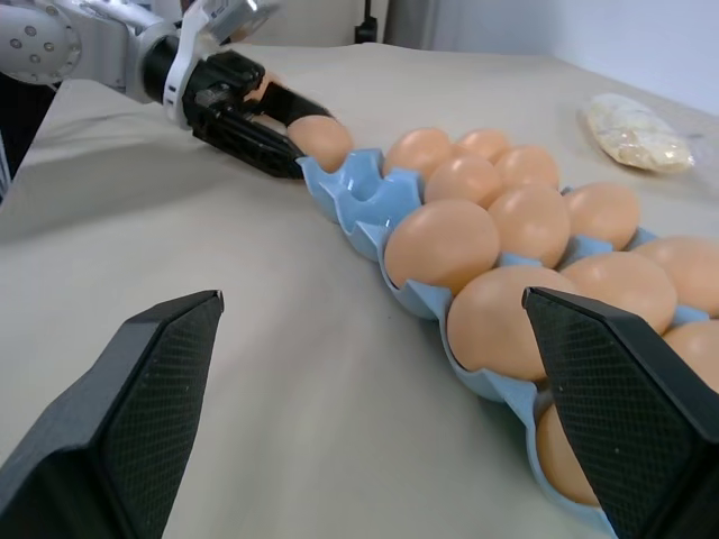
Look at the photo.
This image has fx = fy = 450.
The estimated width of the egg near (x=445, y=244) is 46 millimetres.
